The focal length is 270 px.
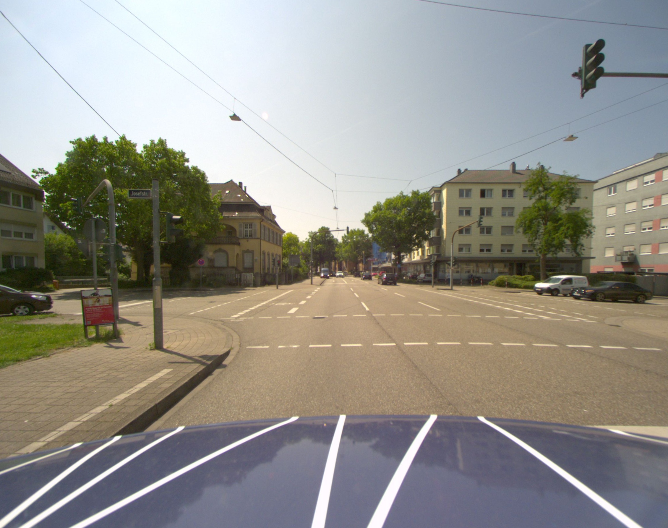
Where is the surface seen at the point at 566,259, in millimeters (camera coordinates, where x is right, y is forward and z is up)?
(35353, 39838, 687)

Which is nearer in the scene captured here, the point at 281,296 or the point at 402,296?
the point at 402,296

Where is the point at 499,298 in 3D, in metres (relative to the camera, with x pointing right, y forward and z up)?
(11.47, 18.13, -2.42)

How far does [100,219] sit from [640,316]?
120 ft

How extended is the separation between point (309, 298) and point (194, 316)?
7.70 meters

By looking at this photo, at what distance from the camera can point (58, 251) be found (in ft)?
146

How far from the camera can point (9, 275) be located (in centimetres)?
2281

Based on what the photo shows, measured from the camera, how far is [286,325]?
906cm

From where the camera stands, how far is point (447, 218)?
136ft

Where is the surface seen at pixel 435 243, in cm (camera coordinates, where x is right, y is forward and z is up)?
(1653, 4369, 329)

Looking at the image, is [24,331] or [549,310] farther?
[549,310]

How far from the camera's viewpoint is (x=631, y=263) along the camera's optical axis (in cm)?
4353

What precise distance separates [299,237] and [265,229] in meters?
30.4

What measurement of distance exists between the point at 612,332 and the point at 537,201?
105ft

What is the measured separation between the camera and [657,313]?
13549mm

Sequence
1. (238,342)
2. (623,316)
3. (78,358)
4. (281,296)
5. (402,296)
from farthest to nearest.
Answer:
1. (281,296)
2. (402,296)
3. (623,316)
4. (238,342)
5. (78,358)

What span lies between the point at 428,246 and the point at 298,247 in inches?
1251

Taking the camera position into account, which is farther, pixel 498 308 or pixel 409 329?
pixel 498 308

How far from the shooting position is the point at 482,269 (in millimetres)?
41232

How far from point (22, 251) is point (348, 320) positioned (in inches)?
1261

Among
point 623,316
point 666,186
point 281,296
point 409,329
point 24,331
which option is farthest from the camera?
point 666,186

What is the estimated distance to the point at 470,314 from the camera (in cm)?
1084

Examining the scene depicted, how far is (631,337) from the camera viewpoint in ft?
23.7
